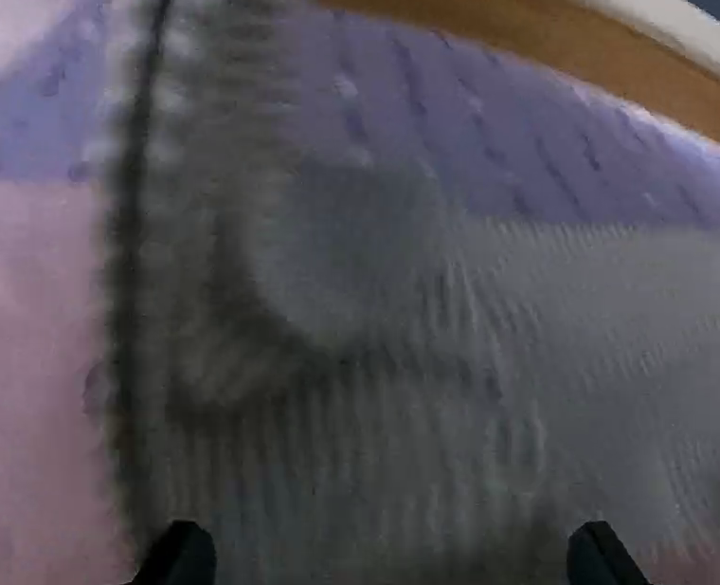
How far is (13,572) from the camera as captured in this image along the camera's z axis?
14.7 cm

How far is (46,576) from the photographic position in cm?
15.0

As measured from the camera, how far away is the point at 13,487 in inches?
6.55

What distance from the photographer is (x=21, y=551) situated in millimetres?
153
